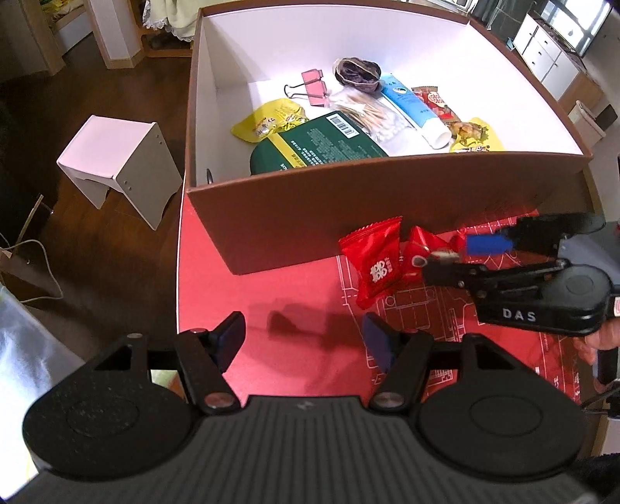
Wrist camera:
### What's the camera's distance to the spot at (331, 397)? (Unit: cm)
It's about 6cm away.

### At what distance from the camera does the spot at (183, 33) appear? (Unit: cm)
The camera is 115cm from the spot at (183, 33).

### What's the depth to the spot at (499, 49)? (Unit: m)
That's 0.23m.

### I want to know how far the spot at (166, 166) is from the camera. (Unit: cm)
Estimated at 86cm.

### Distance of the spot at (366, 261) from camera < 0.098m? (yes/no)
No.

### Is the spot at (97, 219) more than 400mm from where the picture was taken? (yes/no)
Yes.

